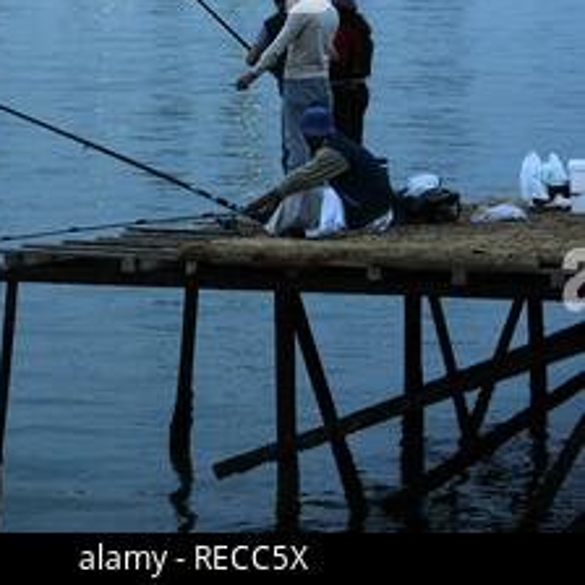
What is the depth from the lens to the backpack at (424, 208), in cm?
1821.9
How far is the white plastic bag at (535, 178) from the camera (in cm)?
1900.0
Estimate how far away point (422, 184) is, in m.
18.41
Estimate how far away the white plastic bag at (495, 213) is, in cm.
1835.9
